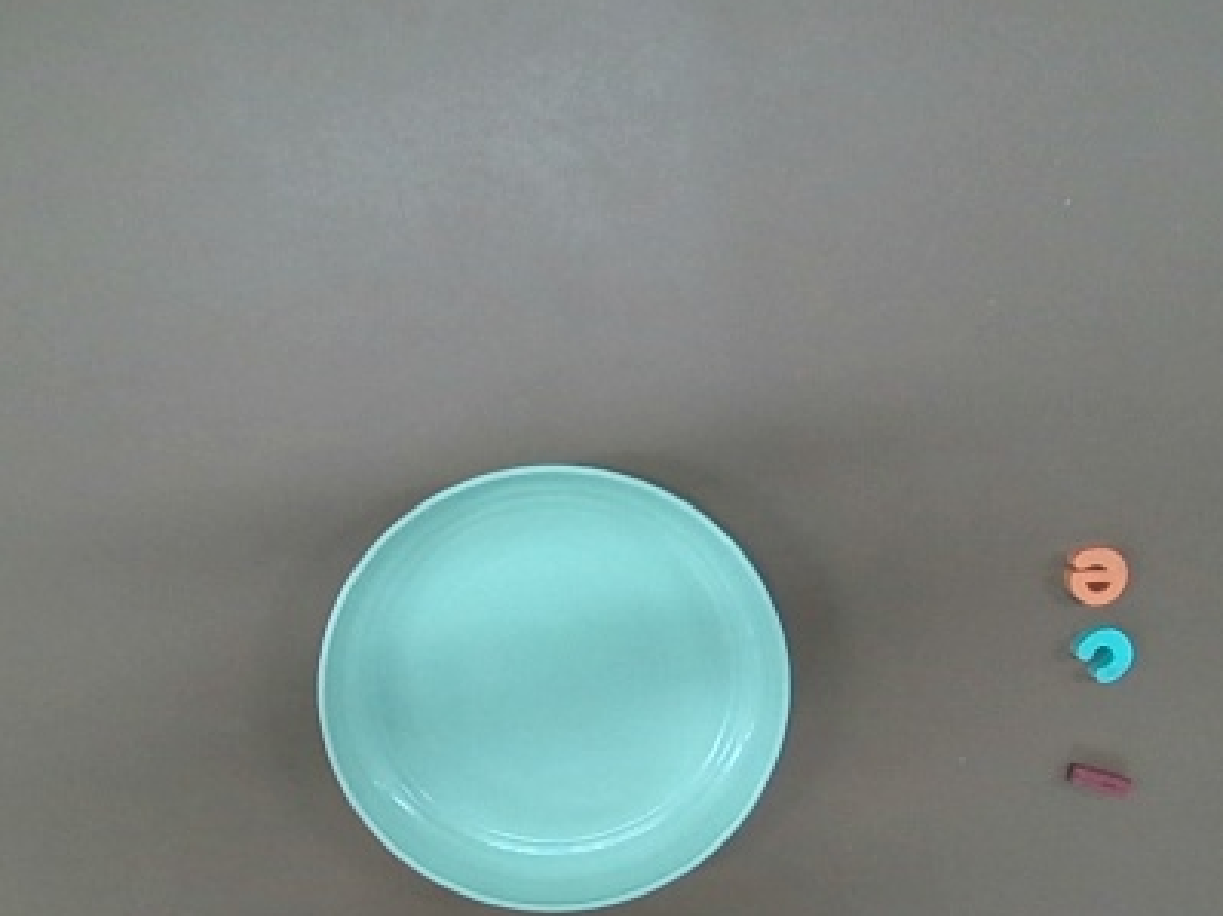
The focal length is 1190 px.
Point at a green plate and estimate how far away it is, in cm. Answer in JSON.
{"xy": [556, 678], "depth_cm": 51.9}
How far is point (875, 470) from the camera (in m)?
0.508
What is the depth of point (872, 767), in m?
0.534
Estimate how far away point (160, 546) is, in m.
0.510
